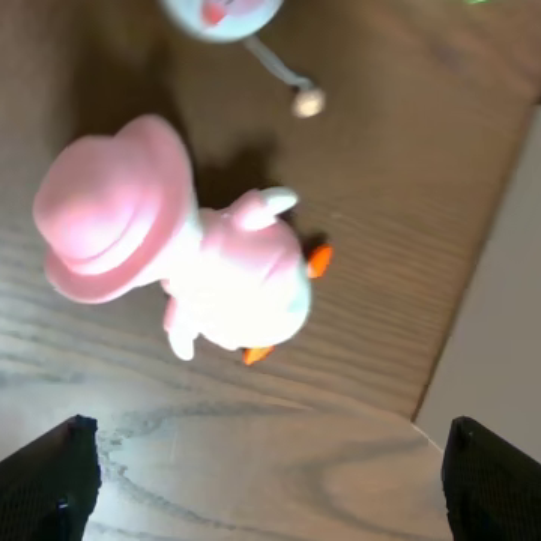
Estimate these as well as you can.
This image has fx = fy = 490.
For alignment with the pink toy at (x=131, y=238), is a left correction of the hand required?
yes
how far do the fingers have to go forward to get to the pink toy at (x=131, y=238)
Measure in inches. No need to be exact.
approx. 3 inches
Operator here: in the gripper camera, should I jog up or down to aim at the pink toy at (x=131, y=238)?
up
